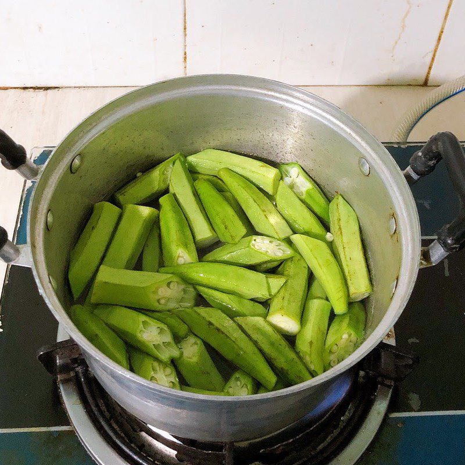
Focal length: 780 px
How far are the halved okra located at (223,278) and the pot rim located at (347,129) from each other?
~4.8 in
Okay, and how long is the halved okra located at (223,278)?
~2.7 in
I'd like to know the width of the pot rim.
~8.8 in
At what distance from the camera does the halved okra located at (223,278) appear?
~19.5 in
